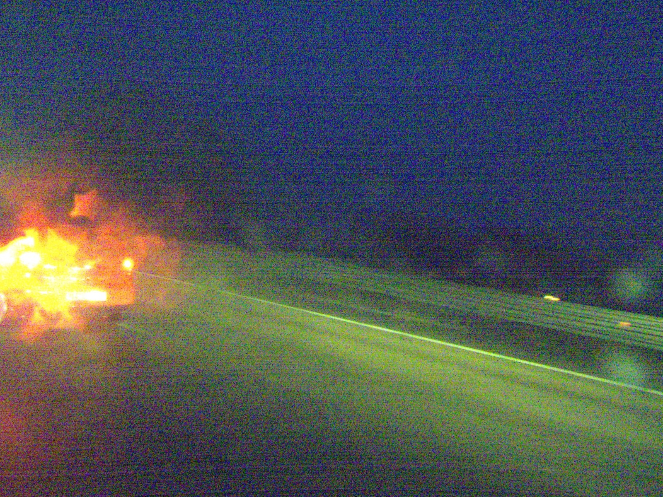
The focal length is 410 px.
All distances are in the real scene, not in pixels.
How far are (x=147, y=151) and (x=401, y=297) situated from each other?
3601 cm

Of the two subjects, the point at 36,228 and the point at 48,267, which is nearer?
the point at 48,267

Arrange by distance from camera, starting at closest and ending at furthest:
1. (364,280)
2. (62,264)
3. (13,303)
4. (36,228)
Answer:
(62,264)
(13,303)
(36,228)
(364,280)

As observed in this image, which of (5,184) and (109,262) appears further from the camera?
(5,184)

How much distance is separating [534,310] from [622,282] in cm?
440

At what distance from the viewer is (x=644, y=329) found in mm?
9147

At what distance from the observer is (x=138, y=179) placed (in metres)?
35.3

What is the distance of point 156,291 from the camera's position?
5442 millimetres

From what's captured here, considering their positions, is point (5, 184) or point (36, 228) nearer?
point (36, 228)

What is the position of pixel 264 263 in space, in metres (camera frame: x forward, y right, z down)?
(16.31, -2.62, 0.57)

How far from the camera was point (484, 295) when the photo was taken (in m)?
11.3

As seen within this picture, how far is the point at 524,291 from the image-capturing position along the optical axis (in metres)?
10.7

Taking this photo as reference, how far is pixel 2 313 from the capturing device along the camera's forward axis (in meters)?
5.50

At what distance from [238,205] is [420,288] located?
107 feet

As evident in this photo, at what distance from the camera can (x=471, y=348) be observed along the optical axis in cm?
841

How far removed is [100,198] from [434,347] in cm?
3291

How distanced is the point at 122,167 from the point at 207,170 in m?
8.57

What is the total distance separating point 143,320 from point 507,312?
9.23 m

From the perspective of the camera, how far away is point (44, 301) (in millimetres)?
4840

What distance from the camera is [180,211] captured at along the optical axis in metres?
34.4

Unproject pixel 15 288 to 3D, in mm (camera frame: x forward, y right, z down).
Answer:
(5259, -3834, 470)

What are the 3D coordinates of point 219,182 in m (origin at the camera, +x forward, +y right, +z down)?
(37.90, -10.04, -5.77)

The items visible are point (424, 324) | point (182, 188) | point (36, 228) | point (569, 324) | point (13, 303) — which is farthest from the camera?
point (182, 188)
